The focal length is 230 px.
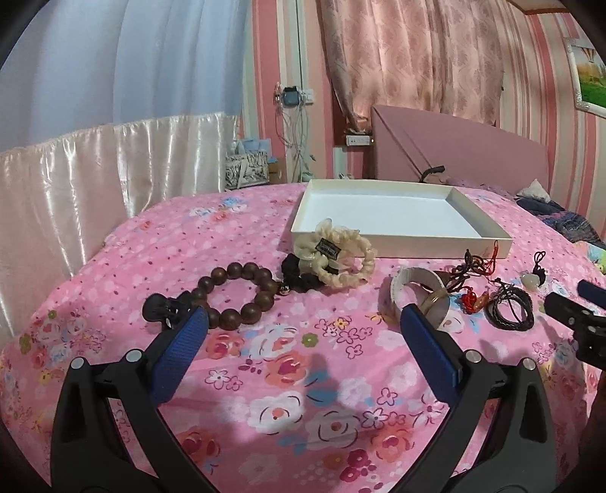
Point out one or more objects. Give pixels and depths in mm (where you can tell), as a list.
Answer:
- white strap (420, 292): 222 mm
- black cord bracelet (511, 312)
- empty white tray (398, 242): 259 mm
- black hair clip (163, 309): 160 mm
- cream scrunchie (336, 256): 249 mm
- brown bead bracelet (237, 294)

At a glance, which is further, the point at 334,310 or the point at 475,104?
the point at 475,104

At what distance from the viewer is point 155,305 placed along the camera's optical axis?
0.160 meters

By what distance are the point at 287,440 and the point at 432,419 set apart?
9.7cm

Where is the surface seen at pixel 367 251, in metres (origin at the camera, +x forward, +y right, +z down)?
(0.239, 0.068, 0.010)

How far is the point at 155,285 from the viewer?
24.6cm

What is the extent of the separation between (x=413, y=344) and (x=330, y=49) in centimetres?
145.3

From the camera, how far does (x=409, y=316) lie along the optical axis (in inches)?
3.74

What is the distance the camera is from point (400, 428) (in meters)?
0.105

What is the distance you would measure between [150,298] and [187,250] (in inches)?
6.01

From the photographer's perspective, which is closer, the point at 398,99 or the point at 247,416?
the point at 247,416

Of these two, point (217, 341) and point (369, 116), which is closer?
point (217, 341)

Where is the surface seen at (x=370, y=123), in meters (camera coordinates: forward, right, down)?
(1.245, 0.409, -0.717)

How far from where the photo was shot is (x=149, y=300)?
0.162 meters

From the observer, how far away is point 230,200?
1.536 feet

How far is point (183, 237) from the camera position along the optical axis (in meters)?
0.343

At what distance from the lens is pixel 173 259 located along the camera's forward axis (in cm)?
28.9

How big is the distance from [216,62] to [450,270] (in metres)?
0.949
